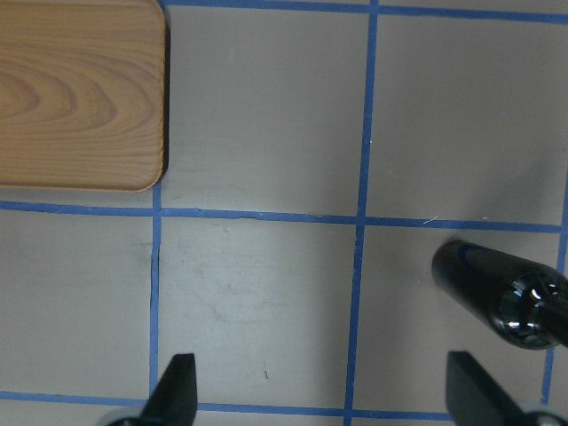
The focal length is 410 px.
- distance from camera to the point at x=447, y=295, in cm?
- Roughly 49.3 cm from the viewpoint.
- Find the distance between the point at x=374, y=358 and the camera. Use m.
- The point at x=374, y=358 sits about 0.501 m away.
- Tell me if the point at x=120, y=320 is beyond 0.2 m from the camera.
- yes
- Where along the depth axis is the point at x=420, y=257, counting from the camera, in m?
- Looks like 0.489 m.
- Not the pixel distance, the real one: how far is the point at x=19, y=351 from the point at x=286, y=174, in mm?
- The distance is about 395 mm.
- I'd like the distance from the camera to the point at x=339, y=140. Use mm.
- It's about 477 mm away.
